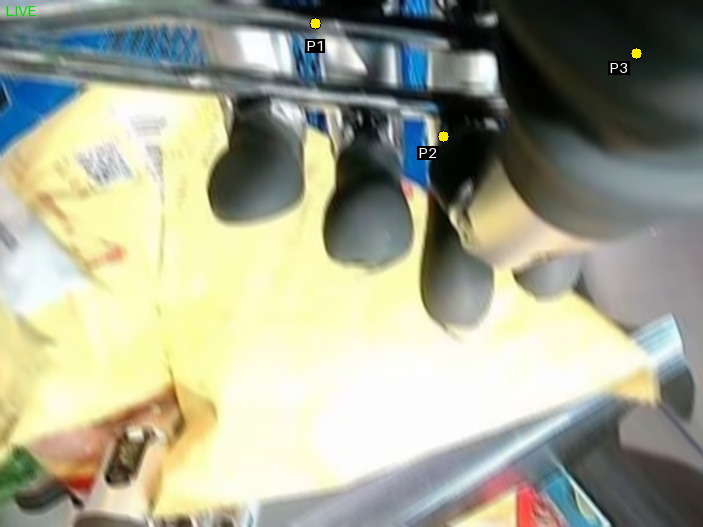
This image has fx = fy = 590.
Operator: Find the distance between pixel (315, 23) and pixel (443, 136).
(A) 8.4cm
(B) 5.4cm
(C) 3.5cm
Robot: C
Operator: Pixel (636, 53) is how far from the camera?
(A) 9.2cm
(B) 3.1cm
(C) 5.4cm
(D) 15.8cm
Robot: C
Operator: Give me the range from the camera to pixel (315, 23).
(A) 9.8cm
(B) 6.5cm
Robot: A
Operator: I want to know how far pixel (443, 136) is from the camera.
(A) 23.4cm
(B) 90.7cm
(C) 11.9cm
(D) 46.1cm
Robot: C
